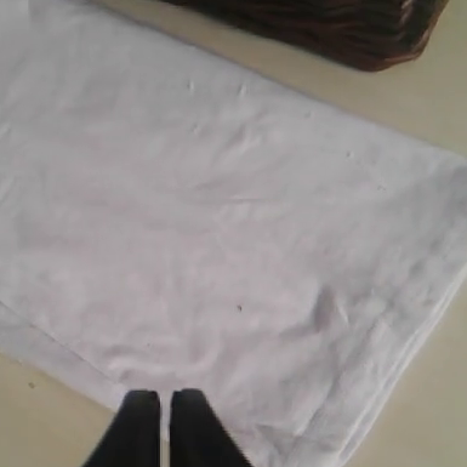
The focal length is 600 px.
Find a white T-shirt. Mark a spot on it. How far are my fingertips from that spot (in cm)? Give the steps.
Where the fingertips would meet: at (167, 436), depth ≈ 12.0 cm
White T-shirt: at (176, 218), depth ≈ 37.9 cm
Ahead = object depth - fingertip depth = 37.9 - 12.0 = 25.9 cm
Right of the fingertips ≈ 0.9 cm
Down from the fingertips ≈ -6.5 cm
Straight-line distance = √(ahead² + right² + down²) = √(25.9² + 0.9² + (-6.5)²) = 26.7 cm
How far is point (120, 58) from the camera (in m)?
0.404
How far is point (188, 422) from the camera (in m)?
0.100
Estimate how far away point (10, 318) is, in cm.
40.2
